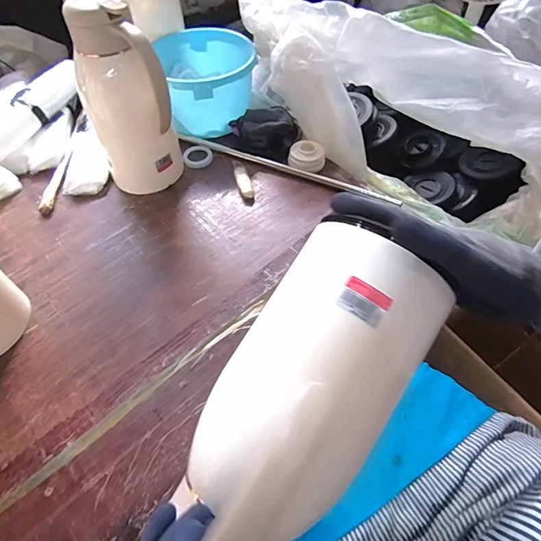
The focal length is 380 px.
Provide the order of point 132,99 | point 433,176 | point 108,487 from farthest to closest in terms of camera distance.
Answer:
1. point 433,176
2. point 132,99
3. point 108,487

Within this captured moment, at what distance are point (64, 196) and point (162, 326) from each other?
1.111 ft

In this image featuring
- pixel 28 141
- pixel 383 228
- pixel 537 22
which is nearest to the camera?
pixel 383 228

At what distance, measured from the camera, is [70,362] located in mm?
496

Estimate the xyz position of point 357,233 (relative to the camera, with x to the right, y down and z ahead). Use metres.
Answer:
(0.068, -0.029, 0.302)

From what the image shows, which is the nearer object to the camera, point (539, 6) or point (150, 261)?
point (150, 261)

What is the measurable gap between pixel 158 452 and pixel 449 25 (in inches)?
41.30

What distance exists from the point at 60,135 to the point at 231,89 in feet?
1.136

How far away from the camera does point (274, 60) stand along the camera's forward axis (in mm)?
662

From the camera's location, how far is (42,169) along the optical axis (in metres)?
0.718

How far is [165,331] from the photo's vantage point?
52.2 cm

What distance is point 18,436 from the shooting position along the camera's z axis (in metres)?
0.443

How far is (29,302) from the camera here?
1.771 ft

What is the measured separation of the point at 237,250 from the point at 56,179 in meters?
0.365

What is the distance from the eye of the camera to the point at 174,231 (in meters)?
0.628

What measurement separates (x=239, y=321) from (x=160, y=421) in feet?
0.523

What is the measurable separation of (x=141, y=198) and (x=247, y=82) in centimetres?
31.5

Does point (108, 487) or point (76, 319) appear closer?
point (108, 487)

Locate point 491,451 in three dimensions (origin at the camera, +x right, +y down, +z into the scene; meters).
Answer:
(0.256, 0.209, 0.455)

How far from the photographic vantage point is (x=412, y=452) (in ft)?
1.550

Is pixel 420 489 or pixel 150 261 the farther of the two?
pixel 150 261

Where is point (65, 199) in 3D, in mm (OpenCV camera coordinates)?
(-364, -126, 671)

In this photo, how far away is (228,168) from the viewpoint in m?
0.717
